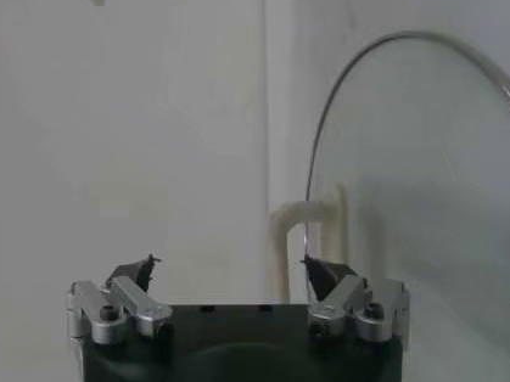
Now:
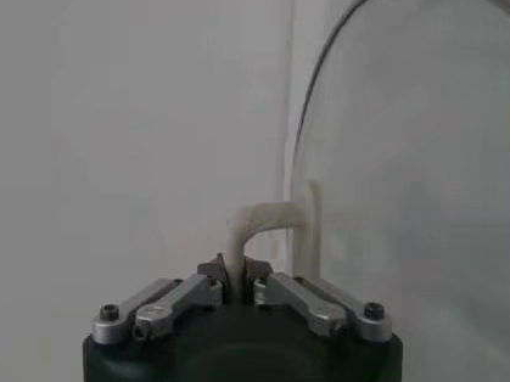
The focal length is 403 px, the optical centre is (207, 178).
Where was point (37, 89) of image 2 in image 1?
[25, 134]
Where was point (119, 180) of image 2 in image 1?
[106, 211]
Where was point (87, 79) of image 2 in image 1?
[70, 122]
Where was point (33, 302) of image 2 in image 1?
[33, 330]
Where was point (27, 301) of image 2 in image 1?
[27, 330]
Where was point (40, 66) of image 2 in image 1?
[27, 113]
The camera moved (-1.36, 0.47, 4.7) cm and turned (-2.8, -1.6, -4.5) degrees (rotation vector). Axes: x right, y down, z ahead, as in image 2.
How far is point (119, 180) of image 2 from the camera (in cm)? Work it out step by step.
Same point in image 1: (106, 211)
Lens distortion: small
Corrected for the turn = (106, 211) rotated by (2.8, 1.6, 4.5) degrees = (117, 184)
Parallax in y = 184 − 180 = 4 px, too small to triangulate
Estimated depth ≈ 45.9 cm
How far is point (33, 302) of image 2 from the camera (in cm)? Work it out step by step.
Same point in image 1: (33, 330)
Lens distortion: small
Corrected for the turn = (33, 330) rotated by (2.8, 1.6, 4.5) degrees = (39, 293)
Parallax in y = 293 − 302 = -9 px, too small to triangulate
Estimated depth ≈ 45.7 cm
